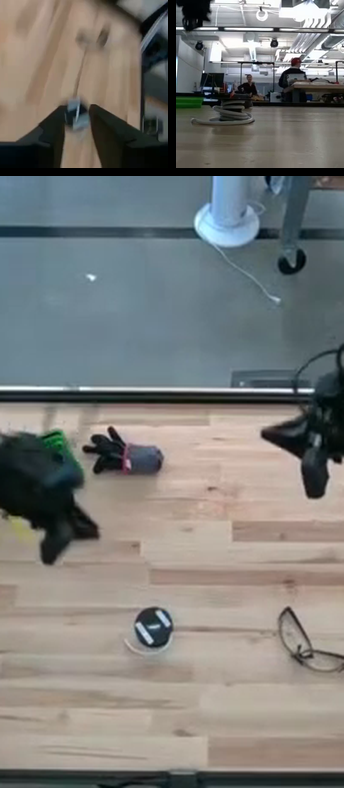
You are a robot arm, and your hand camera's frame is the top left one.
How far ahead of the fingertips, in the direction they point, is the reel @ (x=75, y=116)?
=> Estimated 221 millimeters.
